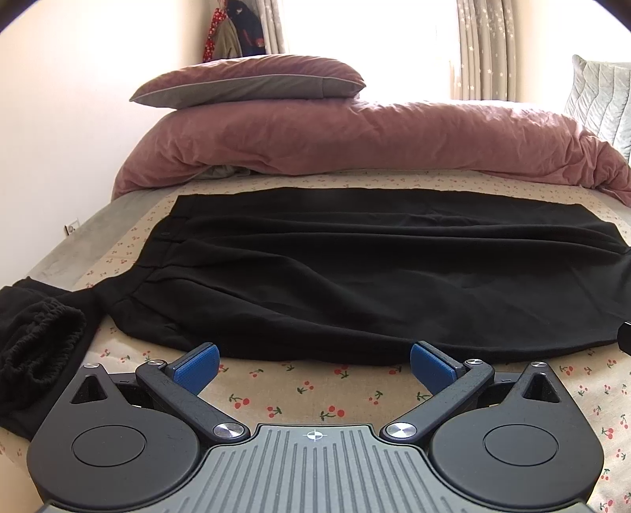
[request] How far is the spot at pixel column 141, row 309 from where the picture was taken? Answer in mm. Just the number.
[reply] 320
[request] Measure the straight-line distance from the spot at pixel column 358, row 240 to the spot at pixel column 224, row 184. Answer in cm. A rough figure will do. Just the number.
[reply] 45
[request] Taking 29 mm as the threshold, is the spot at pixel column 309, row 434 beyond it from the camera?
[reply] Yes.
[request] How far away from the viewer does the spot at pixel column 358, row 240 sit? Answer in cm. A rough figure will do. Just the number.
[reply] 37
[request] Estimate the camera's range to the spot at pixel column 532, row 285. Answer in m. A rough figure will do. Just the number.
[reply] 0.30
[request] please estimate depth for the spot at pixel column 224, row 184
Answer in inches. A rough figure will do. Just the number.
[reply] 27
